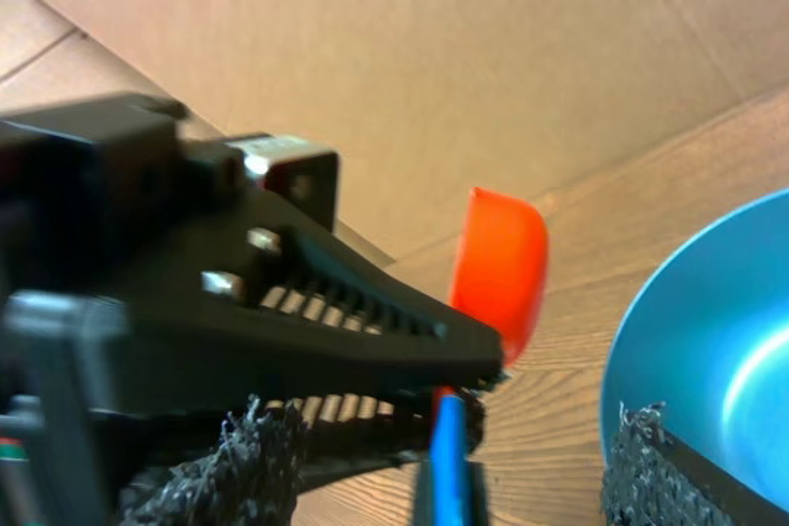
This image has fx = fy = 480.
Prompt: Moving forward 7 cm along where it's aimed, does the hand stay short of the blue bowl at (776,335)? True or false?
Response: True

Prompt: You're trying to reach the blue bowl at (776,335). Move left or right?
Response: right

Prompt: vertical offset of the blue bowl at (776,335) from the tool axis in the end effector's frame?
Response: 6.0 cm down

